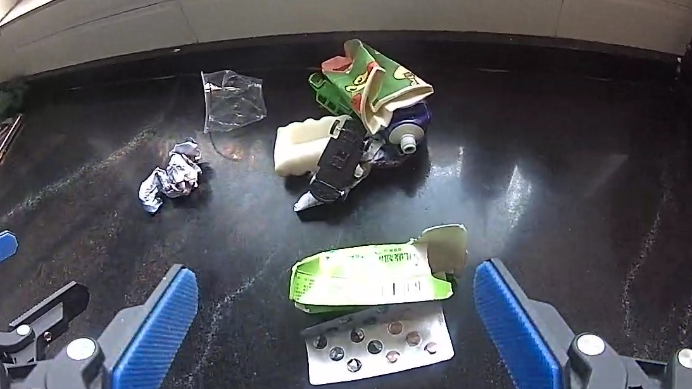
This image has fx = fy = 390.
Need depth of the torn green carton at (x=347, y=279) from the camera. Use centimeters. Around 26.8 centimeters.
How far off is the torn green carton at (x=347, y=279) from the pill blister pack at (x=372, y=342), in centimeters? 5.9 centimeters
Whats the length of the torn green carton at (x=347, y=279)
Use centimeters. Roughly 12.8 centimeters.
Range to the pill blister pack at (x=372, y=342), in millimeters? About 277 millimeters from the camera.
